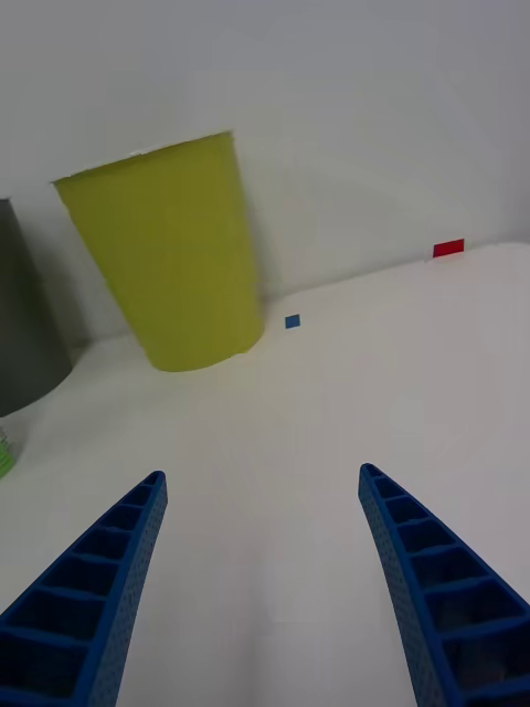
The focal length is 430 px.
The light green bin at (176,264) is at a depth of 435 mm.
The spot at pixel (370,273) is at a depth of 636 mm.
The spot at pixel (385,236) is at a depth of 611 mm.
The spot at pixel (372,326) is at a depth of 482 mm.
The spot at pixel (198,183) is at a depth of 408 mm.
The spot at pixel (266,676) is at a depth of 197 mm.
